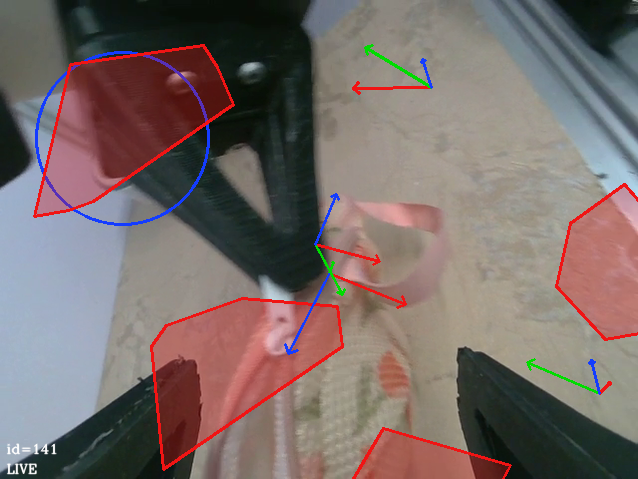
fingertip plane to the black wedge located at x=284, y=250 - 3 cm
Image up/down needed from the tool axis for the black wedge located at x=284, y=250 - Up
